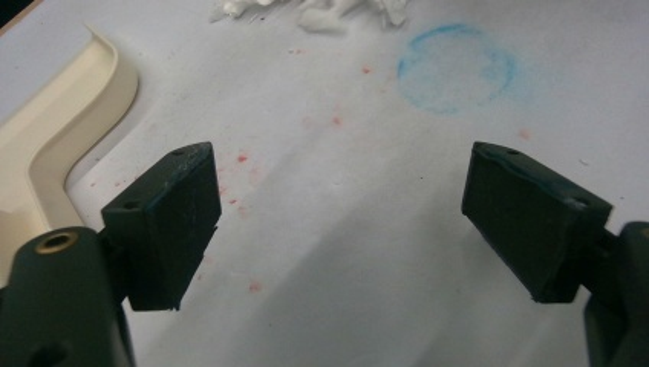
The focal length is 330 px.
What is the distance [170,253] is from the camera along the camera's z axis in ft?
0.219

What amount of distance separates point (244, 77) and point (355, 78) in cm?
6.2

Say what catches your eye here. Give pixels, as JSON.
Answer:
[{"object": "ring", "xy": [458, 68]}, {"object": "dustpan", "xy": [46, 130]}]

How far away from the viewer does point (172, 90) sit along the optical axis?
7.46 inches

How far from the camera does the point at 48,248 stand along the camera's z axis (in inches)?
2.26

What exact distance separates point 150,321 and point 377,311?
0.088 m

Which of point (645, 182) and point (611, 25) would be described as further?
point (611, 25)

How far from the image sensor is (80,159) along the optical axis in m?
0.186

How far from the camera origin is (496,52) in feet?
0.443

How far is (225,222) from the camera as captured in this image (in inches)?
5.42

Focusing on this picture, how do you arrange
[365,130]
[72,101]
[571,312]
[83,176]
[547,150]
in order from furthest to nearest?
[72,101] > [83,176] > [365,130] > [547,150] > [571,312]

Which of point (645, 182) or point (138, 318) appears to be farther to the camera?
point (138, 318)

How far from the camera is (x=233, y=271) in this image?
0.415 feet

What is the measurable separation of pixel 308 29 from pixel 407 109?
3.11 inches

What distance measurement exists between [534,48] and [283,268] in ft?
0.426

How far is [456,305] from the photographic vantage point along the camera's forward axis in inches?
3.91

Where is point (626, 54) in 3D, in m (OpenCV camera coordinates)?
(0.108, -0.046, 0.118)

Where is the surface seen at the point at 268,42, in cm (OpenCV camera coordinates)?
(-3.1, -7.8, 18.3)
